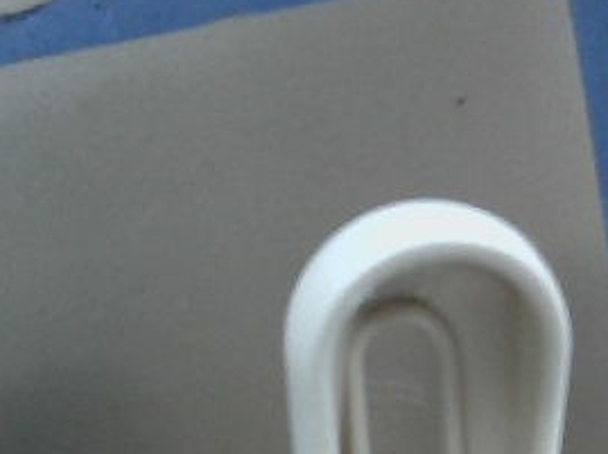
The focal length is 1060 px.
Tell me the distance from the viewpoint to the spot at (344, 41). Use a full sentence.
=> The spot at (344, 41) is at a depth of 0.209 m.
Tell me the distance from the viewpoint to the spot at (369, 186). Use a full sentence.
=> The spot at (369, 186) is at a depth of 0.209 m.
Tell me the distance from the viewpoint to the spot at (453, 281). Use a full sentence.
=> The spot at (453, 281) is at a depth of 0.125 m.
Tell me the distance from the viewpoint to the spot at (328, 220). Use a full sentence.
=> The spot at (328, 220) is at a depth of 0.210 m.
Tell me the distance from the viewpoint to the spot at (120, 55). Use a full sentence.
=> The spot at (120, 55) is at a depth of 0.208 m.
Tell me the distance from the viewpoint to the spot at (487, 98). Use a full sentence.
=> The spot at (487, 98) is at a depth of 0.209 m.
